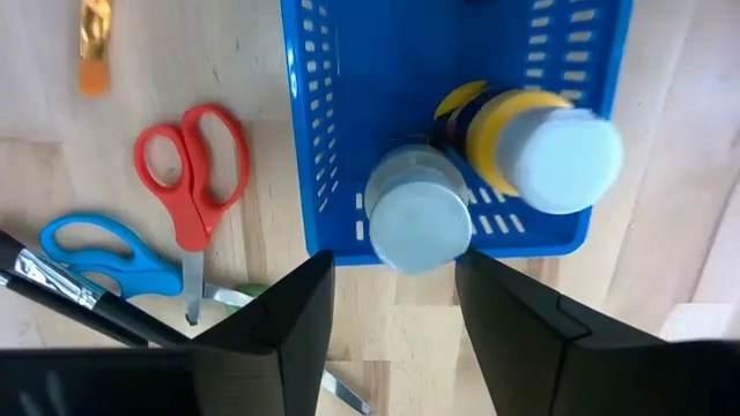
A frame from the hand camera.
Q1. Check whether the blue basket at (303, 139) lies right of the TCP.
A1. no

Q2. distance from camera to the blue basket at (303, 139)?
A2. about 13.5 cm

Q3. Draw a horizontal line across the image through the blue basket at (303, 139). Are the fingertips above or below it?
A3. below

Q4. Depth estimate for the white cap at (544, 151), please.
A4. about 9.6 cm

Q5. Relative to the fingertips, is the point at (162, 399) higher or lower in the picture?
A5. lower

